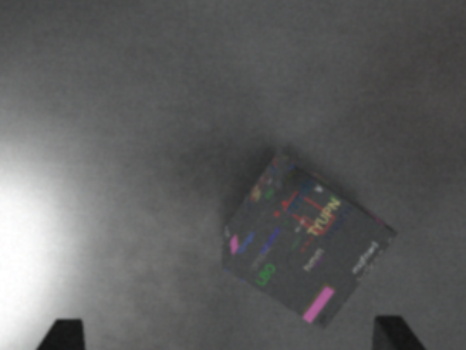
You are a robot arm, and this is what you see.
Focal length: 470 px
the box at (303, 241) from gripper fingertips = 8.7 centimetres.
